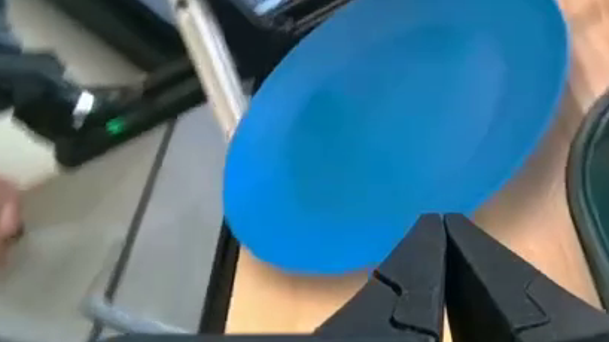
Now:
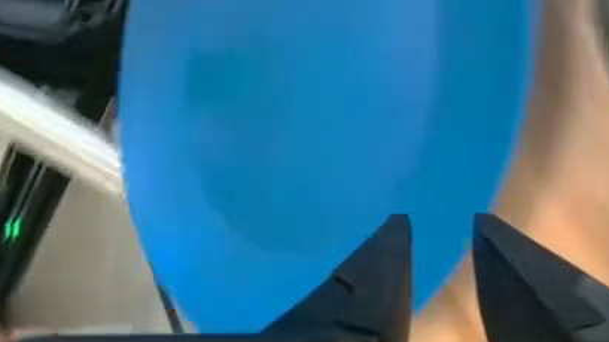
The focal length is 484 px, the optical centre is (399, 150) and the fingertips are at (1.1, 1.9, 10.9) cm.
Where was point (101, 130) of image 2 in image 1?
[243, 90]
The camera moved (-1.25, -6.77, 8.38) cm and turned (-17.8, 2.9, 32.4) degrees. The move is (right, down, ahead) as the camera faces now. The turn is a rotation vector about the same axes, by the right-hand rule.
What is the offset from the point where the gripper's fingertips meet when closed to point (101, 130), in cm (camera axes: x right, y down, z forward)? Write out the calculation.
In image 1: (243, 90)
Lens distortion: small
Without the rotation = (243, 90) rotated by (17.8, -2.9, -32.4) degrees = (154, 44)
Disparity in y = 44 - 130 = -86 px
Pixels from centre = 44 - 150 = -106 px
Depth = (focal length × move down - pixels from centre × move ahead) / disparity = (484 × (-6.77) - (-106) × 8.38) / (-86) = (-3276.68 - (-888.28)) / (-86) = -2388.4 / (-86) = 27.8 cm
Right of the camera ≈ -17.3 cm
Down from the camera ≈ -1.2 cm
From the fingertips = (right, down, depth) - fingertips = (-17.3, -1.2, 27.8) - (1.1, 1.9, 10.9) = (-18.4, -3.1, 16.9) cm
Is that point where the fingertips would close? no
